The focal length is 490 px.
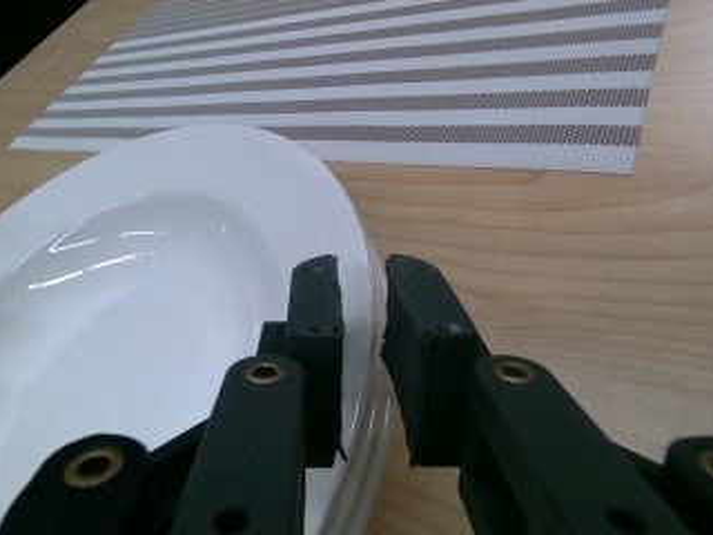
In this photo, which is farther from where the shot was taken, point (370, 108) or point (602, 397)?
point (370, 108)

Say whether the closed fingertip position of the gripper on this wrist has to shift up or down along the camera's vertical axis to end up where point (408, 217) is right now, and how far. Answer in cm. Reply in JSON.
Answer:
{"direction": "up", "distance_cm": 2.7}

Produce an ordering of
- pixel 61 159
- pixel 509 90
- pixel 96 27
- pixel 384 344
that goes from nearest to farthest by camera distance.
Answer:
1. pixel 384 344
2. pixel 509 90
3. pixel 61 159
4. pixel 96 27

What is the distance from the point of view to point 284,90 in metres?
0.29

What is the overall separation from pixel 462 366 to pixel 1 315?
196 mm

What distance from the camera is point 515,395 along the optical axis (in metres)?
0.07

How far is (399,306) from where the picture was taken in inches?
3.43

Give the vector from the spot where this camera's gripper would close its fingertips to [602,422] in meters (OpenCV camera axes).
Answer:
(0.066, 0.036, 0.024)

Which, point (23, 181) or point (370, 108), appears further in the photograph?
point (23, 181)

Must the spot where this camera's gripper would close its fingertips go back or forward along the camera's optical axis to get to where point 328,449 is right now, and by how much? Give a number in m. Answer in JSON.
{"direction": "back", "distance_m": 0.035}

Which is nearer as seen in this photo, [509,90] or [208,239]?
[208,239]

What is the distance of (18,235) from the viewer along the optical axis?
0.20 meters

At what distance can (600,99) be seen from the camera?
207 millimetres

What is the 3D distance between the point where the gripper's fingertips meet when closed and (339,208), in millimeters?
25

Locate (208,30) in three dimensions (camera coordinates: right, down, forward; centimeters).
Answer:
(-12.4, -19.8, 39.5)

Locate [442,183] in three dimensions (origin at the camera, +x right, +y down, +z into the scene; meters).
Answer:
(0.036, -0.035, 0.208)

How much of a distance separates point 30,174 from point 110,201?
0.21m

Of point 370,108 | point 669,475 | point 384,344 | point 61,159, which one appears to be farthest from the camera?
point 61,159

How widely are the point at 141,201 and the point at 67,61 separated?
40.3 cm

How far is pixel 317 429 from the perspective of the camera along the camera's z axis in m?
0.08

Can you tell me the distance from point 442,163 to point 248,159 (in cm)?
8.8

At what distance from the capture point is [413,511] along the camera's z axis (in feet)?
0.45

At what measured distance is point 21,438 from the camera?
6.52 inches

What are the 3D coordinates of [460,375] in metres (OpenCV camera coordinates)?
(0.016, 0.017, 0.076)

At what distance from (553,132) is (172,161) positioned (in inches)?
6.10

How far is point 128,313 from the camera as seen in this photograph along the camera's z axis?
183 millimetres

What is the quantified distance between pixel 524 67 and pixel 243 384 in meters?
0.22
